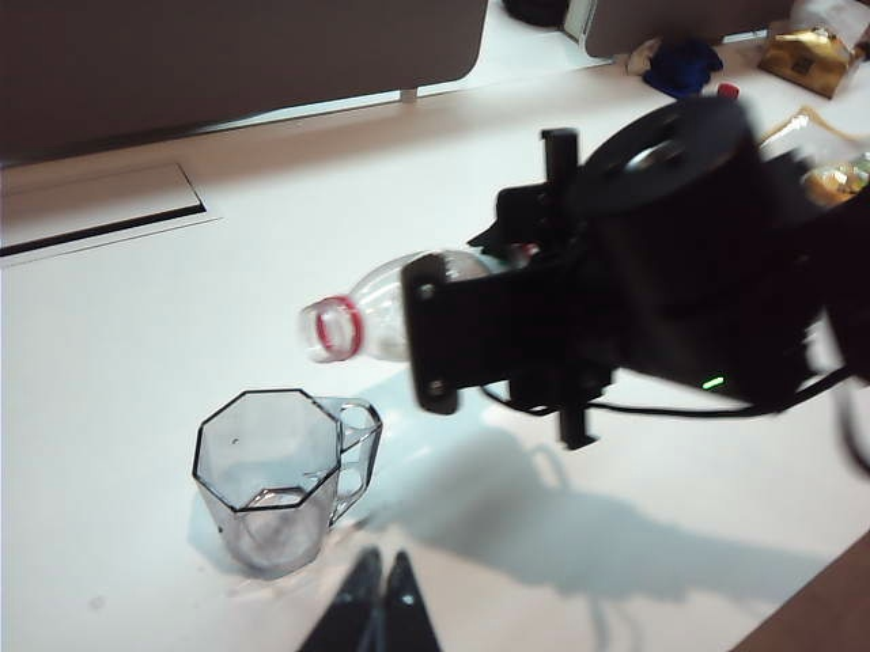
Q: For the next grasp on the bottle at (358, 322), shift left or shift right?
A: Left.
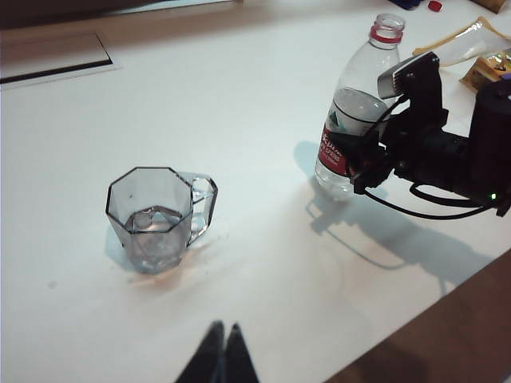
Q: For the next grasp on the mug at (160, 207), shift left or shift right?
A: Left.
